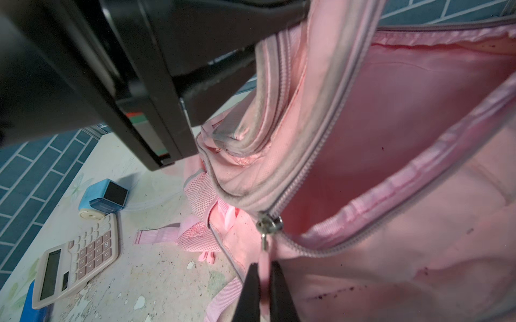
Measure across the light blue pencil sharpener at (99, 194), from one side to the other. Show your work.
True size ≈ 7.2 cm
Edges: (95, 183), (108, 213)
Apparent size = sqrt((108 - 95)^2 + (213 - 183)^2) = 33 px
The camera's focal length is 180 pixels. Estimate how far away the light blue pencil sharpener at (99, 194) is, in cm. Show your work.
Distance from the camera = focal length * true size / apparent size = 180 * 7.2 / 33 = 39.3 cm
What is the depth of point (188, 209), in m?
0.361
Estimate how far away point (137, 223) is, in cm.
39.5
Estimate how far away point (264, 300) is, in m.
0.078
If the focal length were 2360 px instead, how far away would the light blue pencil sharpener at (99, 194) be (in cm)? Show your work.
Distance from the camera = focal length * true size / apparent size = 2360 * 7.2 / 33 = 514.9 cm
